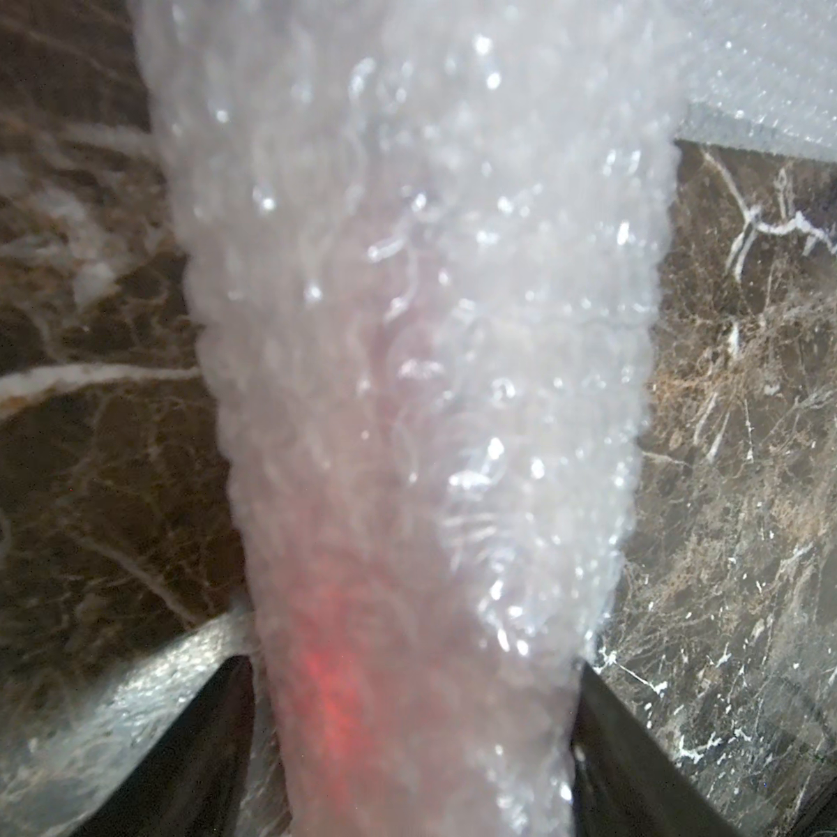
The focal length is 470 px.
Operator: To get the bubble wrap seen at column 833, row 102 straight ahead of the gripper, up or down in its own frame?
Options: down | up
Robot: up
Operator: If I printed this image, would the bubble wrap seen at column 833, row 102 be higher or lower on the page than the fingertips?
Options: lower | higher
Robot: higher
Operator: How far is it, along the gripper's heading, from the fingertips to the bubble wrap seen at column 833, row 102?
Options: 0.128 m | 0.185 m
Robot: 0.185 m
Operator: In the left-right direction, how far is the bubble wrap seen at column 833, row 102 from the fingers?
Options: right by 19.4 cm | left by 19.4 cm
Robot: right by 19.4 cm
